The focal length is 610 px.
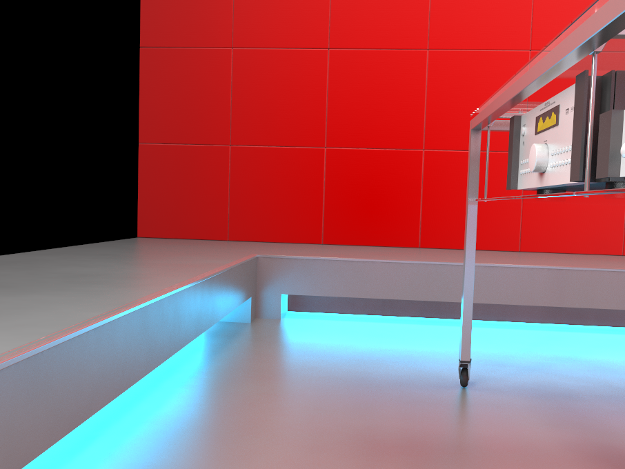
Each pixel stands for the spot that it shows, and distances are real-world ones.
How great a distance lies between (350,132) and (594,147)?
2.36m

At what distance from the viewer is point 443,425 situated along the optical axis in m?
1.28

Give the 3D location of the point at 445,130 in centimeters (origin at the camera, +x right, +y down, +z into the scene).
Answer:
(67, -52, 309)

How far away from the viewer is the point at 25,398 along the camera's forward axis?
0.79 metres

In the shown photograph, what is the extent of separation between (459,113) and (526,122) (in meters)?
2.02

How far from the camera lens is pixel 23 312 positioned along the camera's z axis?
3.50ft

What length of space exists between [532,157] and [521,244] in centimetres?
220

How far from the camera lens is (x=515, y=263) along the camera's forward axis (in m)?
2.41

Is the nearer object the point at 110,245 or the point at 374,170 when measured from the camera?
the point at 110,245

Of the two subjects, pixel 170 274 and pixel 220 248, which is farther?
pixel 220 248

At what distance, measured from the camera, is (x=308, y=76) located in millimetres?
3148

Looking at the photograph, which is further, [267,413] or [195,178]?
[195,178]

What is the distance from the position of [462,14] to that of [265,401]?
7.82 ft

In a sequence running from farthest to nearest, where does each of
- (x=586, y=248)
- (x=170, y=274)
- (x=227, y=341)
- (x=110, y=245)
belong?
(x=586, y=248) > (x=110, y=245) > (x=227, y=341) > (x=170, y=274)

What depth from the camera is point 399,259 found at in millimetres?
2370

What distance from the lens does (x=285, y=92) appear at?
124 inches

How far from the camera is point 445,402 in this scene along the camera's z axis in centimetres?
143

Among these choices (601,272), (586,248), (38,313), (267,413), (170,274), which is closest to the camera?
(38,313)

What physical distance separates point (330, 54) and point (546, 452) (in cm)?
241

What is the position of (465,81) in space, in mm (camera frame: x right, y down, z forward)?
(765, -764, 3073)

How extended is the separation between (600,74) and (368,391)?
0.88 meters

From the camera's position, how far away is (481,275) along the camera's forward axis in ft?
7.62

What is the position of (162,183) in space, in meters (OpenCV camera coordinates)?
(-0.80, -0.27, 3.25)
